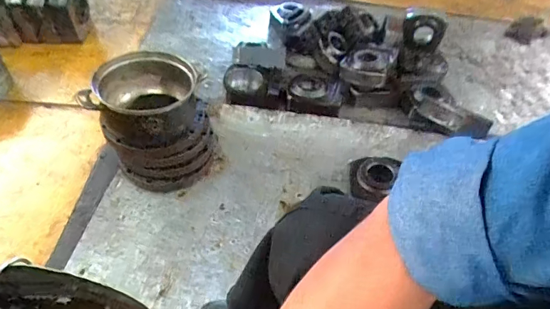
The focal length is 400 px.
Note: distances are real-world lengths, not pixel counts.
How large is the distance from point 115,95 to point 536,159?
1.071 metres

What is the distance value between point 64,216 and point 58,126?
391 millimetres

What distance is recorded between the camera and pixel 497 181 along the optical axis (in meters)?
0.253

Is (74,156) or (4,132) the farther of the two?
(4,132)

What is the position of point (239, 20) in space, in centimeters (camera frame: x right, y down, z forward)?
(-18.0, -67.1, 199.2)

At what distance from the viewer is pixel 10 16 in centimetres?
160.5

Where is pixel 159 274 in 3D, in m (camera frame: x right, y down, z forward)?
(-0.267, 0.279, 0.926)

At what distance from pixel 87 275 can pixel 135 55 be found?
1.839 feet

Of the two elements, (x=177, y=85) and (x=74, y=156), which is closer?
(x=177, y=85)

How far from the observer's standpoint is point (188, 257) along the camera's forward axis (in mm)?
974

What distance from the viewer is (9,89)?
140.8cm

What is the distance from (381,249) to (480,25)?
214.4cm

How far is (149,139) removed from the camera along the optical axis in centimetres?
102.1

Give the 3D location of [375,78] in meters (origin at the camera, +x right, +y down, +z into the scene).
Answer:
(0.374, -0.282, 1.480)

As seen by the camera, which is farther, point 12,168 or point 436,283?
point 12,168

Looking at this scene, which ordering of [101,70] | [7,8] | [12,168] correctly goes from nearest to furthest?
[101,70]
[12,168]
[7,8]

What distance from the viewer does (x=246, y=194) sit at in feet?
3.776

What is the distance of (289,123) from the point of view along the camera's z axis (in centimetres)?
131.9

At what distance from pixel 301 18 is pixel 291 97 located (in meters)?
0.442

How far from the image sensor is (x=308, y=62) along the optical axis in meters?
1.677

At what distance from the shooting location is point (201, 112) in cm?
112.4

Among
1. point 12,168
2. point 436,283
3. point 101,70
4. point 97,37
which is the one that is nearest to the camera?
point 436,283

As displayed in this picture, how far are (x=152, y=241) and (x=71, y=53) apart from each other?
3.858ft
